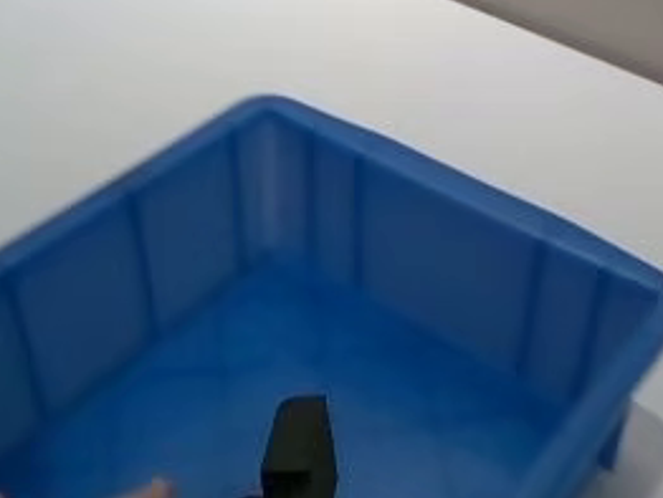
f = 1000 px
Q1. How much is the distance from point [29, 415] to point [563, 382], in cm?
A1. 17.3 cm

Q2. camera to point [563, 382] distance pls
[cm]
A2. 34.5 cm

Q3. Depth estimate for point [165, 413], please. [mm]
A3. 351 mm

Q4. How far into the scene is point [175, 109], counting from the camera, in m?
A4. 0.494 m

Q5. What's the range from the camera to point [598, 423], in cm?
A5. 26.6 cm

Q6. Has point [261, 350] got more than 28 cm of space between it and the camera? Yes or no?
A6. yes

